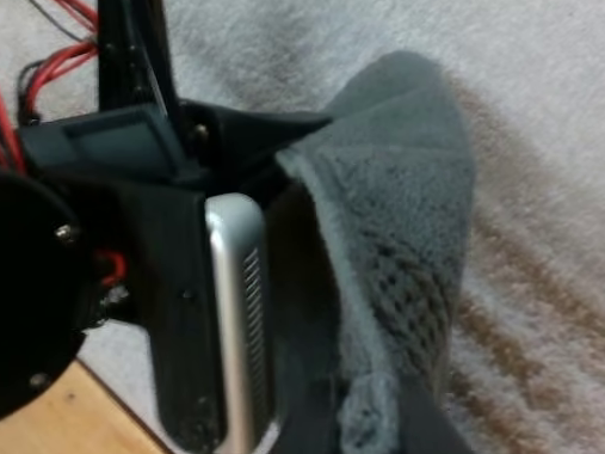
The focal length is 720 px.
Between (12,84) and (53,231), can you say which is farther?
(12,84)

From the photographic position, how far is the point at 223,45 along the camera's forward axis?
17.51 inches

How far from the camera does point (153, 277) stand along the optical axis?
17.9cm

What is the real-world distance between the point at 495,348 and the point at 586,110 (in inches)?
5.24

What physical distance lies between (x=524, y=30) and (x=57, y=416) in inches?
13.06

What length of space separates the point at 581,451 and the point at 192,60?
12.25 inches

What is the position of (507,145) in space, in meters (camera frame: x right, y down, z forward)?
(0.110, -0.044, 0.388)

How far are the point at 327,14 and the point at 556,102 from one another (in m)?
0.141

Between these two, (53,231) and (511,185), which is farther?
(511,185)

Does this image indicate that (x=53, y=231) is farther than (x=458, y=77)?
No

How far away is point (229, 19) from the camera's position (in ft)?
1.458

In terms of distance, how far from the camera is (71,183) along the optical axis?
0.184m

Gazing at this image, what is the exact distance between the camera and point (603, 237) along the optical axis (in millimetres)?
370

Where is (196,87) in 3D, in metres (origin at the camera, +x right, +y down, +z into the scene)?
(-0.065, -0.085, 0.447)

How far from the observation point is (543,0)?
0.391 m

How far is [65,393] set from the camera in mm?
410

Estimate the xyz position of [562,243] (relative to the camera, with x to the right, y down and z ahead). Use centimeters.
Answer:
(13.5, 0.8, 37.6)

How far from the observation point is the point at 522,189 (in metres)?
0.383

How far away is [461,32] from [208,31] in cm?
15.2

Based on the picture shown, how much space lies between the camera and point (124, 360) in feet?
1.346

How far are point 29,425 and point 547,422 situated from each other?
28.1cm
